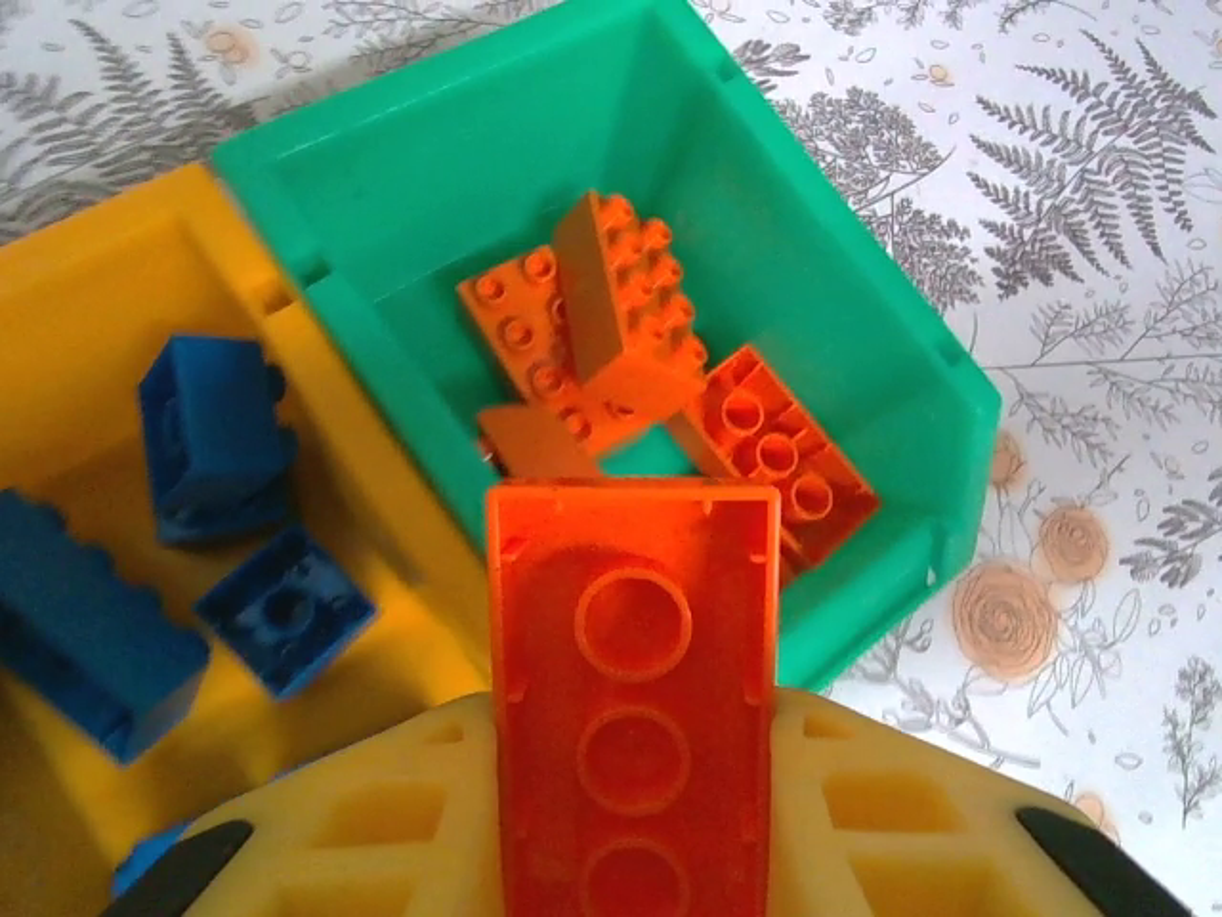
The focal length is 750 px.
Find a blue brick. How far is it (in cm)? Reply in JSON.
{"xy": [86, 639], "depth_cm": 16.4}
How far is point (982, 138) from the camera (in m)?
0.30
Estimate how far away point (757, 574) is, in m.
0.08
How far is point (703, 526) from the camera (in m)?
0.08
